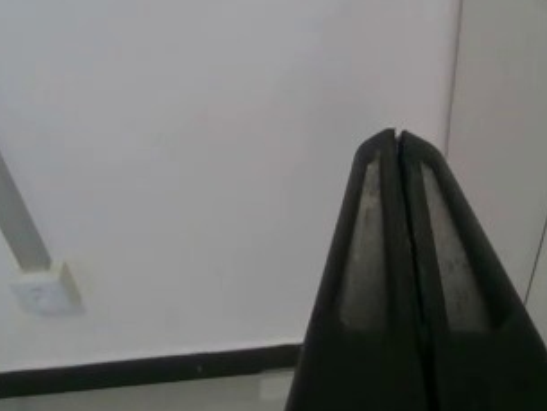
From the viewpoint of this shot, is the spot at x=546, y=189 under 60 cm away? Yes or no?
Yes.

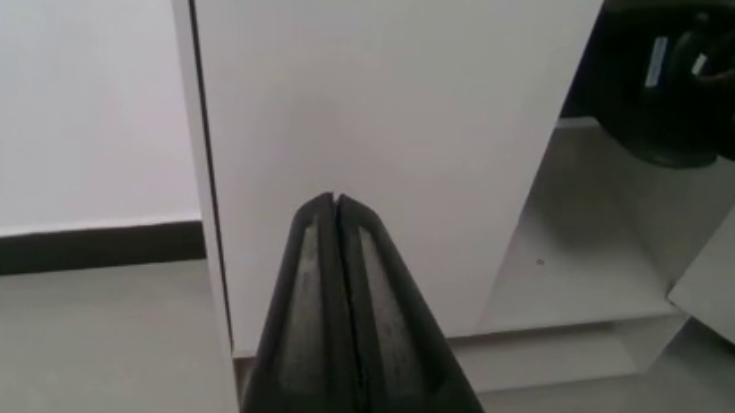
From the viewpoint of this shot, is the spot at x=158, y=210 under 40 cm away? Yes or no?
No.

